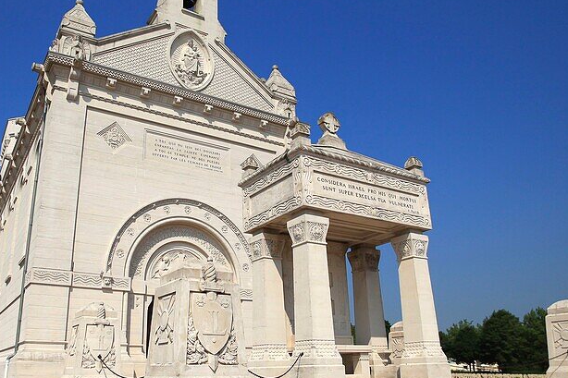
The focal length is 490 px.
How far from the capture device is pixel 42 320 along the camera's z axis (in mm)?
16269

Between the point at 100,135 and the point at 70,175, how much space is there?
221 centimetres

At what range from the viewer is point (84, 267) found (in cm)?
1770

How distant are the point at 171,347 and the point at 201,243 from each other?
1448 cm

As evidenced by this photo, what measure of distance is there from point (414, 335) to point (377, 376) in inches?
80.9

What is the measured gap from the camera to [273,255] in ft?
45.0

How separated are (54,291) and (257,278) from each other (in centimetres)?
814

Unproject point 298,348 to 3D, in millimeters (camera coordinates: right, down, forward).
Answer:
(298, 3801, 11728)

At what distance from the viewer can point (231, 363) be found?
23.5ft

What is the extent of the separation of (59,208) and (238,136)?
9093 millimetres

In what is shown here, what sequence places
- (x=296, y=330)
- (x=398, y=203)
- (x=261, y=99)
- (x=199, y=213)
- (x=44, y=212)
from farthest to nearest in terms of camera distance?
(x=261, y=99) → (x=199, y=213) → (x=44, y=212) → (x=398, y=203) → (x=296, y=330)

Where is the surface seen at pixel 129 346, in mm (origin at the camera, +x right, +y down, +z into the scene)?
(-5808, 5895, 17811)

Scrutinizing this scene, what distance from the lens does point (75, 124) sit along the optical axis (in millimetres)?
18917

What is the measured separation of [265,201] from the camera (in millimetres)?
13773

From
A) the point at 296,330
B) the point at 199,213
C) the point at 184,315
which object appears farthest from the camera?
the point at 199,213

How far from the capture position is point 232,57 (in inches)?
975

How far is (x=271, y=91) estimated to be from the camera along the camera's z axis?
25876mm

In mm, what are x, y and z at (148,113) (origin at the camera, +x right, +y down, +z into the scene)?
(-5986, -3331, 21060)

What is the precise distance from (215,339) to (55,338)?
12074 millimetres

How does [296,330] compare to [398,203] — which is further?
[398,203]

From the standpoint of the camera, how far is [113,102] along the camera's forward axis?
793 inches

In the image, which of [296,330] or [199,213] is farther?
[199,213]
